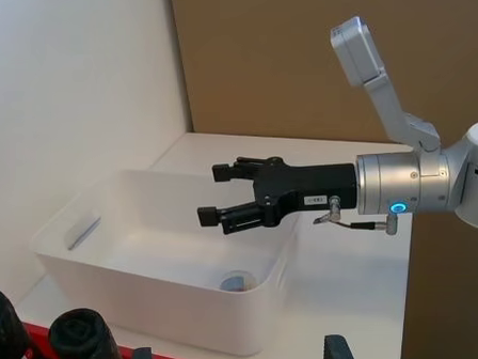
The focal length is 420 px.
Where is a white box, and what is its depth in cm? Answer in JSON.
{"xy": [128, 252], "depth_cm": 64.0}
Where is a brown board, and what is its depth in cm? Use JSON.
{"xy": [467, 36], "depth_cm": 66.0}
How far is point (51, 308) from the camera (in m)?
0.570
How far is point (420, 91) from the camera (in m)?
0.731
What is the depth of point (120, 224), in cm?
64.2
